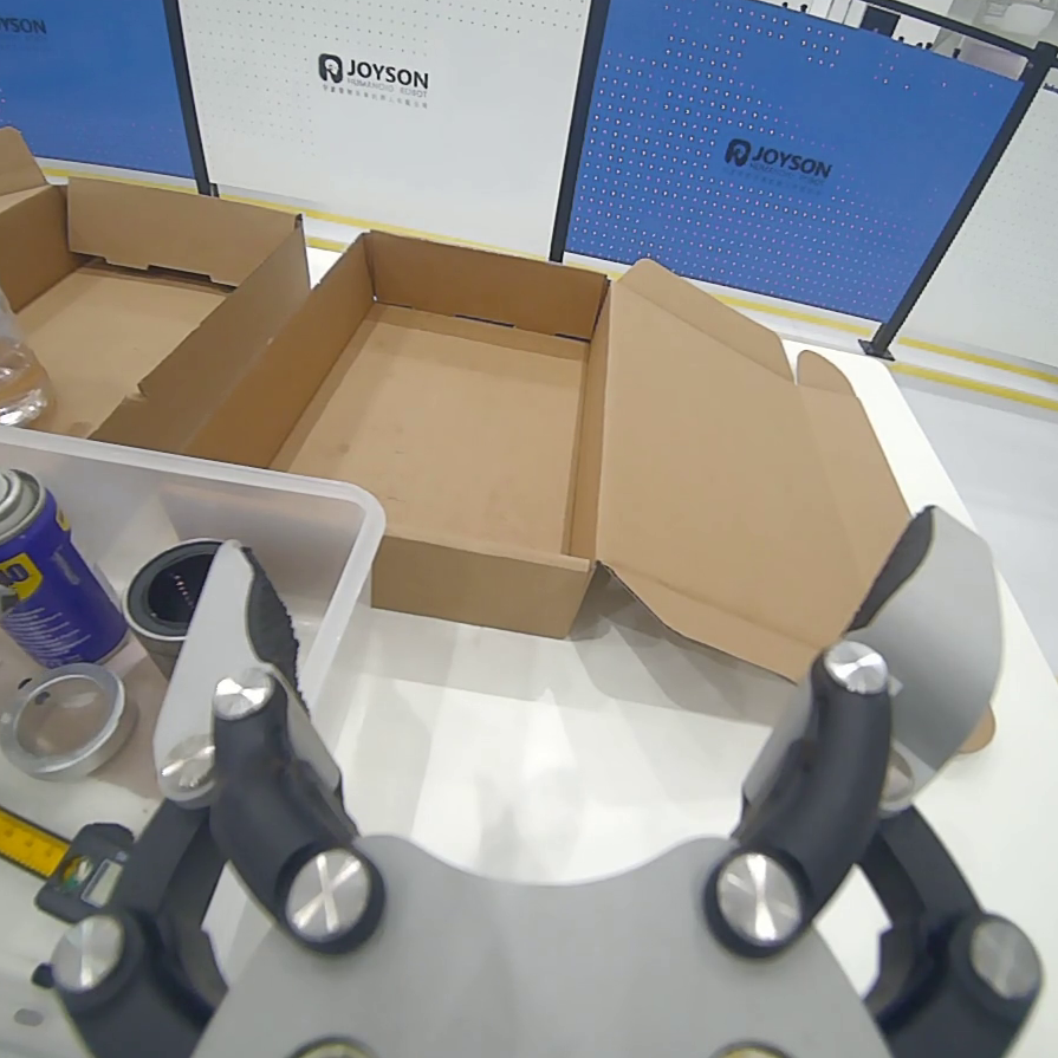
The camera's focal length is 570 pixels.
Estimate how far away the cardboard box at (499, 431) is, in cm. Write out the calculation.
Real size ≈ 52.9 cm
Edges: (153, 372), (903, 501)
Apparent size = √((903 - 153)² + (501 - 372)²) = 761 px
Depth = focal length · real size / apparent size = 570 · 52.9 / 761 = 39.6 cm
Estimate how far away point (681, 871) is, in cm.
6.0
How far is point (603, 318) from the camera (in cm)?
45.8
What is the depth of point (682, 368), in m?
0.436
